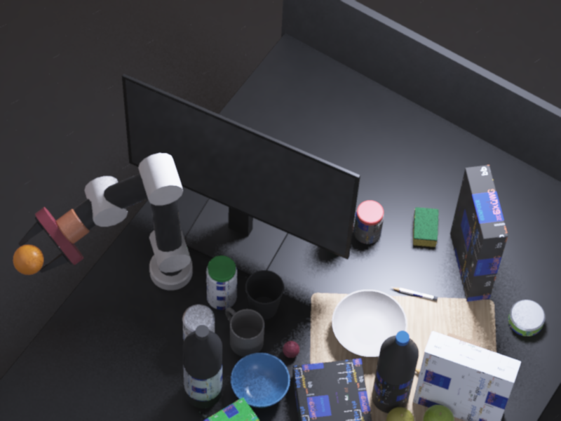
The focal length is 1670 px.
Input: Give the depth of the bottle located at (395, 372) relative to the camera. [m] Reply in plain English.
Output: Close to 3.71 metres.
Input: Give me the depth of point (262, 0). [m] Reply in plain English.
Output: Close to 5.40 metres.
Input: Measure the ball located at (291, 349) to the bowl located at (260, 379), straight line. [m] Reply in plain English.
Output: Straight line: 0.10 metres.
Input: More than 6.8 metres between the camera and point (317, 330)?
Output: No.
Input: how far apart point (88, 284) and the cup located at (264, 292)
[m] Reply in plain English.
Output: About 0.43 metres, straight-line.
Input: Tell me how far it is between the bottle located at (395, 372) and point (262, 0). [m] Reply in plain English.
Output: ~2.01 metres
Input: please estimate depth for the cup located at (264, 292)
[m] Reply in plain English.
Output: About 4.03 metres from the camera.
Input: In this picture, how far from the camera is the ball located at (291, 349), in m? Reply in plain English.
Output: 3.93 metres from the camera.
